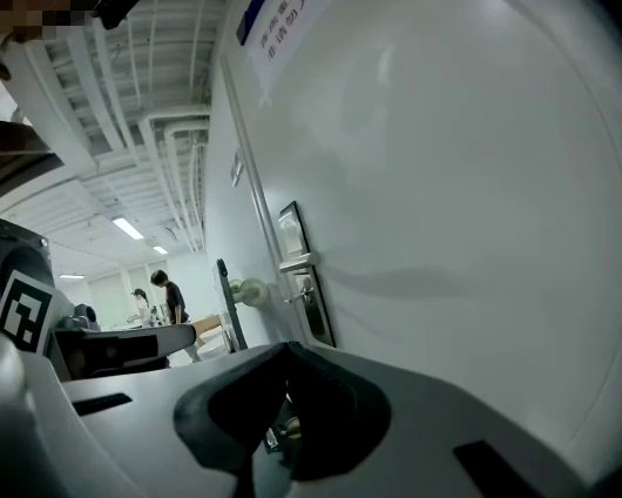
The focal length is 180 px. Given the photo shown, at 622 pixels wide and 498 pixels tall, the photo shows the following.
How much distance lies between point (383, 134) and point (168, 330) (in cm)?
30.6

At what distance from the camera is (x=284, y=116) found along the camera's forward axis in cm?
31.1

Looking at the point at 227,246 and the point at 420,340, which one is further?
the point at 227,246

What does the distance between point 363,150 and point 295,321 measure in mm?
466

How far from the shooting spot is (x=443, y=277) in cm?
17.1

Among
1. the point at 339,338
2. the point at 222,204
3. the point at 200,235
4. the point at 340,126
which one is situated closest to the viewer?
the point at 340,126

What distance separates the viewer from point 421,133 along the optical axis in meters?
0.152

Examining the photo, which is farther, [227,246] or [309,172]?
[227,246]

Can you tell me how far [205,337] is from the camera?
7.559ft

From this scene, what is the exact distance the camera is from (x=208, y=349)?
1.745 metres

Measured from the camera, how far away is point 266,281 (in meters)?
0.700

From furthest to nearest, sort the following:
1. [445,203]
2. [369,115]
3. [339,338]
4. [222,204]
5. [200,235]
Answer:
1. [200,235]
2. [222,204]
3. [339,338]
4. [369,115]
5. [445,203]

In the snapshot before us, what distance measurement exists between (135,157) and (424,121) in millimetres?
1909

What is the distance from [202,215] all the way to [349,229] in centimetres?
322.6

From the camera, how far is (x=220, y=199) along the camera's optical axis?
1.161 meters

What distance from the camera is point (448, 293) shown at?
16.8 centimetres

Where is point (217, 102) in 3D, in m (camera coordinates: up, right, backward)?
(0.849, -0.508, -0.761)

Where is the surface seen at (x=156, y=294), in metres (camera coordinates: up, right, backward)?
(-1.454, -4.921, -4.340)

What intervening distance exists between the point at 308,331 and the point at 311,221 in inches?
11.39

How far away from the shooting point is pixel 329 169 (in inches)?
10.44

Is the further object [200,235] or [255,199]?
[200,235]

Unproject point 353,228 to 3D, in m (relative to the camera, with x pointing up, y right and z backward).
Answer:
(0.030, 0.063, -0.257)

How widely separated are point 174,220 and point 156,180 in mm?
1409
